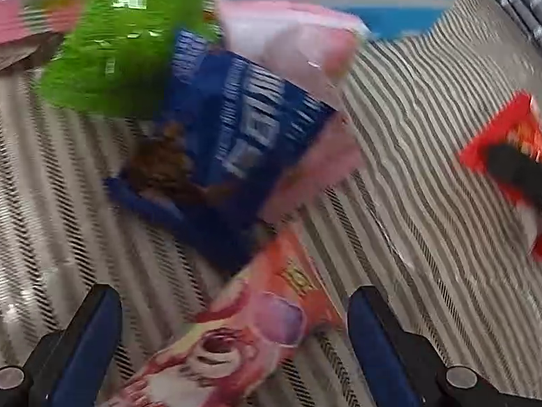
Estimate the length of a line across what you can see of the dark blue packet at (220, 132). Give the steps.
Physical size ~ 5.5 cm
Opposite edges: (167, 227), (259, 66)
Size in pixels = sqrt((259 - 167)**2 + (227 - 66)**2) = 185 px
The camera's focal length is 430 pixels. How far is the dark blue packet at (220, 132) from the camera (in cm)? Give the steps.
Depth = focal length * physical size / size in pixels = 430 * 5.5 / 185 = 12.8 cm
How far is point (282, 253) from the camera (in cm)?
13.2
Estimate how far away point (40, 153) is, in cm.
13.3
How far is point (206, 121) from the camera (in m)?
0.12
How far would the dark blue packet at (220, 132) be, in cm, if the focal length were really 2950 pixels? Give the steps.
Depth = focal length * physical size / size in pixels = 2950 * 5.5 / 185 = 87.7 cm
